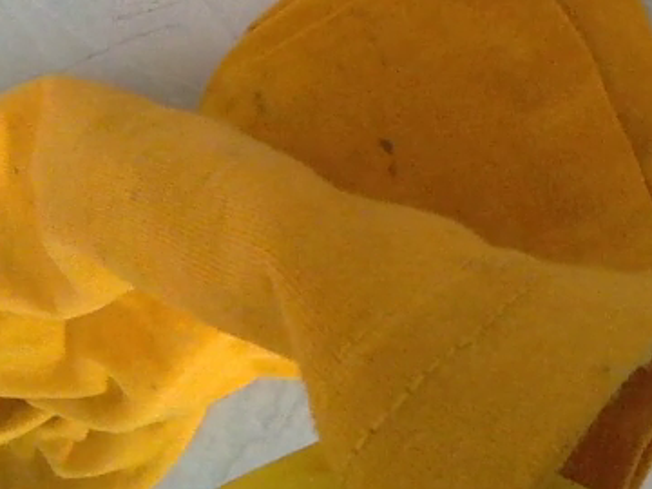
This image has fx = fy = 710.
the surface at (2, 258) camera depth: 213 mm
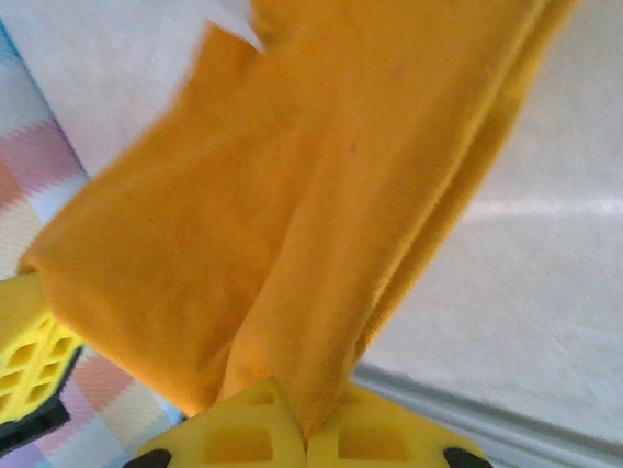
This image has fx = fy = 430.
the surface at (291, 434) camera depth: 67 mm
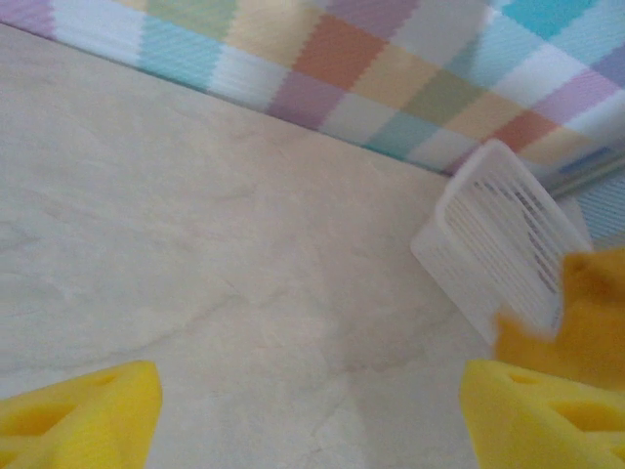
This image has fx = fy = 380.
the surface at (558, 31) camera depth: 453 mm
